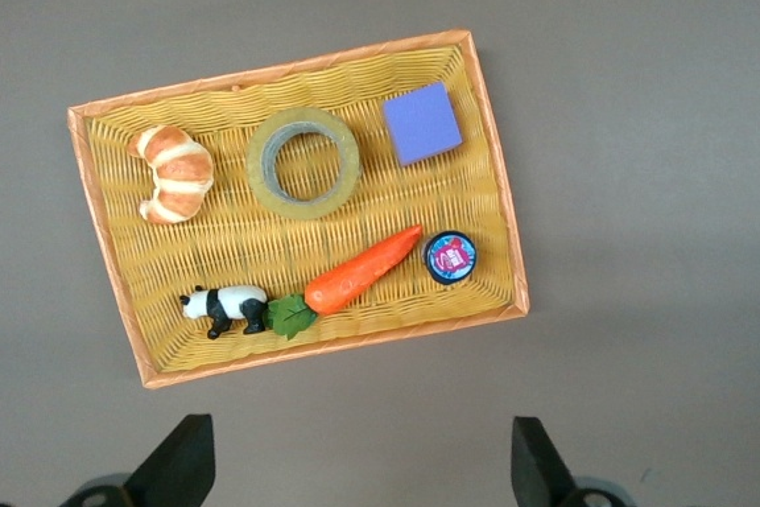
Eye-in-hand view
To aim straight at the basket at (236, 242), how far up or down in the gripper frame should the gripper travel (millimetres)? Answer: 40 up
Gripper needs to face the brown-and-white striped bread roll. What's the shift across and up/down (millimetres)? Answer: 202 left, 123 up
In the gripper's own coordinates, how far up or down is the tape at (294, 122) from its approach axis (millimetres)? Answer: 161 up
How far must I translate sideways so my jaws align with the basket (millimetres)? Answer: 162 left
How far do the fingertips need to slide left or right to match up with the tape (millimetres)? Answer: 89 left
